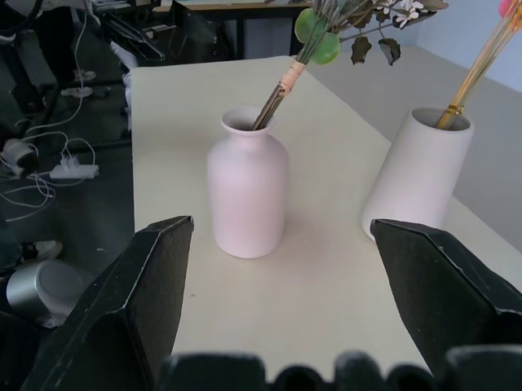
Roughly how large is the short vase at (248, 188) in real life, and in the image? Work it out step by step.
Actual size ≈ 14.3 cm
Edge pixels: (248, 107), (248, 257)
Size in the image = 257 − 107 = 150 px
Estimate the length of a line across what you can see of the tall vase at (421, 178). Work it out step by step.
Actual size ≈ 6.5 cm
Edge pixels: (383, 165), (453, 190)
Size in the image = √((453 − 383)² + (190 − 165)²) = 74 px
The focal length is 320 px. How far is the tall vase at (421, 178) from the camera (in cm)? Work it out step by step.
Distance from the camera = focal length × actual size ÷ size in the image = 320 × 6.5 ÷ 74 = 28.1 cm
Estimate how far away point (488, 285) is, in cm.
6.1
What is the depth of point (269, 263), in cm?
33.4
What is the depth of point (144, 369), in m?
0.062
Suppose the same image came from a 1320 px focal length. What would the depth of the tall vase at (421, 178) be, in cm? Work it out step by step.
Distance from the camera = focal length × actual size ÷ size in the image = 1320 × 6.5 ÷ 74 = 115.9 cm
